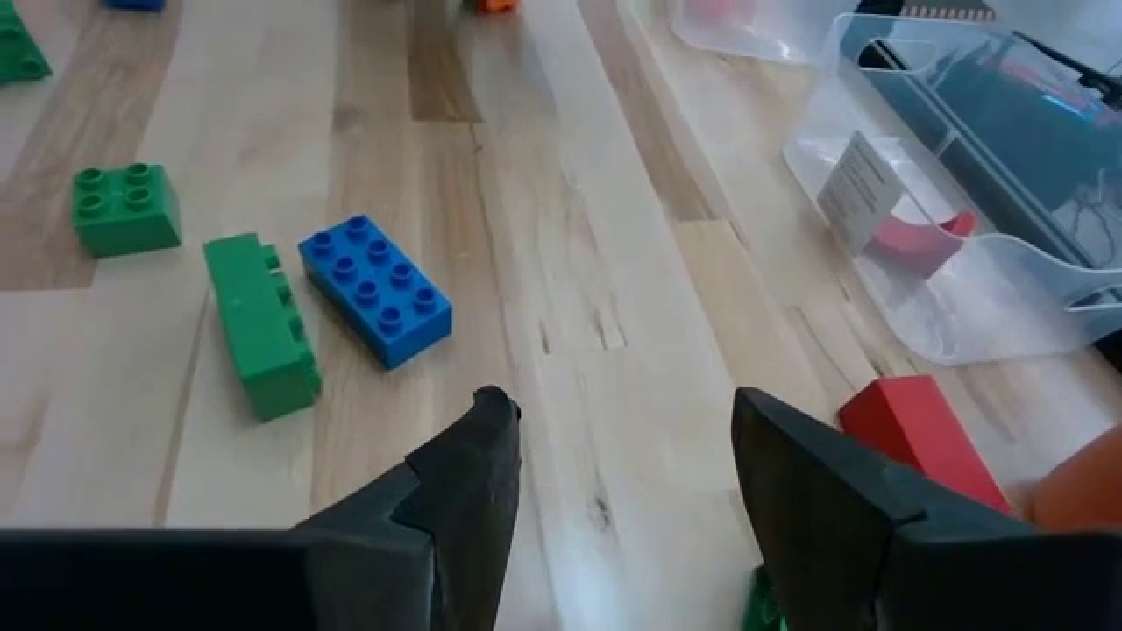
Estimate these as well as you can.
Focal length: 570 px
A person stands in front of the camera, facing it. Which of their hands, right or left, is farther from the green brick seen at (x=25, y=67)? Format: JSON
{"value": "left"}

To centre the green brick seen at (x=25, y=67) by trimming the frame, which side should I trim, left or right? Format: JSON
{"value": "right"}

In a depth map from this camera where larger values mean farther, would the green block seen at (x=270, y=349) have a smaller value than the green brick seen at (x=25, y=67)? Format: JSON
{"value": "yes"}

